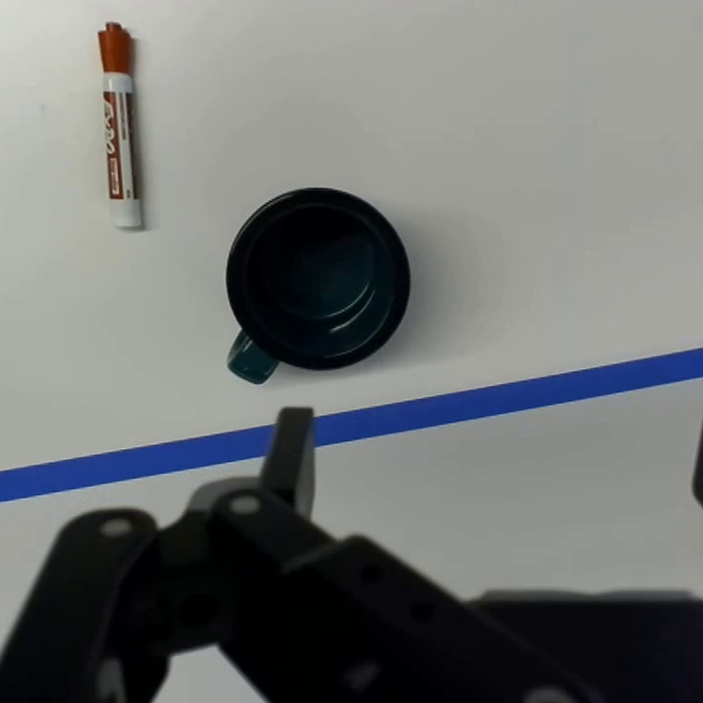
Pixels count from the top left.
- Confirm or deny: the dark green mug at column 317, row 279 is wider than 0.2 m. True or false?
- false
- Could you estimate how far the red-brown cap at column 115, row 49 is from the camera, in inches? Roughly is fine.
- I'd estimate 17 in.
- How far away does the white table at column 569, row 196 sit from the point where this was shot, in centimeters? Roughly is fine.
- That's 50 cm.
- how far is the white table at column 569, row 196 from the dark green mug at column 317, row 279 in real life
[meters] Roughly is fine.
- Close to 0.18 m.
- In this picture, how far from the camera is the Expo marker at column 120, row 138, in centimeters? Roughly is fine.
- Its depth is about 44 cm.
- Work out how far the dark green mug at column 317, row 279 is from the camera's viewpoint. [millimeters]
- Estimated at 481 mm.
